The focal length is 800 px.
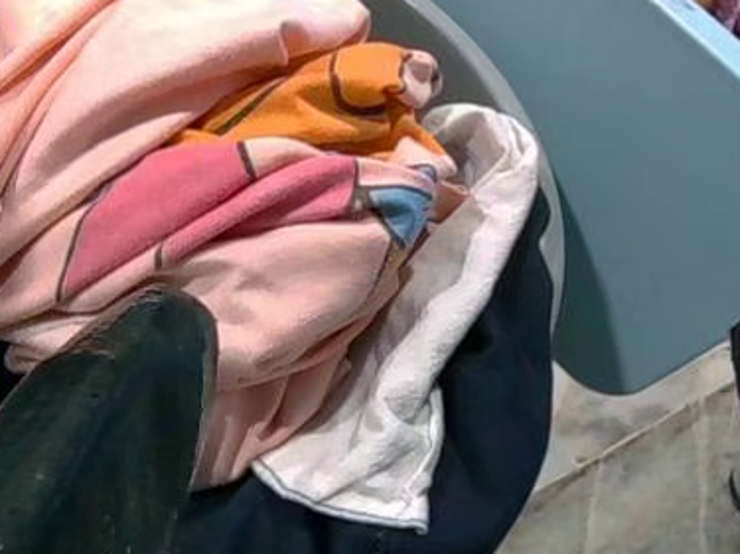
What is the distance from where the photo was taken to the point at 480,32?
1.353ft

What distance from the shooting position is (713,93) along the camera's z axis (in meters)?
0.350

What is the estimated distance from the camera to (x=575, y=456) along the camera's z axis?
3.028 feet

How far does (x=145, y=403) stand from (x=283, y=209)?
0.149 meters

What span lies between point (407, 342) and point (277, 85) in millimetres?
89

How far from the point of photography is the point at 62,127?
0.213 metres

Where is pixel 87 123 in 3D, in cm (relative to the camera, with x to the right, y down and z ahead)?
(-7.6, -4.1, 21.5)

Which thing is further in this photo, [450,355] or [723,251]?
[723,251]

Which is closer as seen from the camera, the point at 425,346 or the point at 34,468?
the point at 34,468

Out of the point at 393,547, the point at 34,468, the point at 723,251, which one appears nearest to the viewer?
the point at 34,468

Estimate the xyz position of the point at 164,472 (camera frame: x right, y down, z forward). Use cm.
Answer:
(-2.1, 2.1, 8.3)

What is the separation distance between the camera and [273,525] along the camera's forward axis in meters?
0.216

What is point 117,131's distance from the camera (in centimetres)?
21.9

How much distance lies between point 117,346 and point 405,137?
7.49 inches

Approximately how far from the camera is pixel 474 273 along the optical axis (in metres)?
0.262

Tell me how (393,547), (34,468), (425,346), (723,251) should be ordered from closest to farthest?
(34,468) < (393,547) < (425,346) < (723,251)

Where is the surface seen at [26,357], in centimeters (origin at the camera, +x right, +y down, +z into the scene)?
(-9.2, 2.2, 21.5)

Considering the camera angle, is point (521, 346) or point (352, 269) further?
point (521, 346)

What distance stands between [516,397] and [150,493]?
18.5 centimetres

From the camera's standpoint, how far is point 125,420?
72mm

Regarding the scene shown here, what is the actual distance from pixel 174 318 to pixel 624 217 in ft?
1.124

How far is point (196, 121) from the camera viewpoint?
23.6 centimetres

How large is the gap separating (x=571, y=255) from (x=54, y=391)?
0.379 m
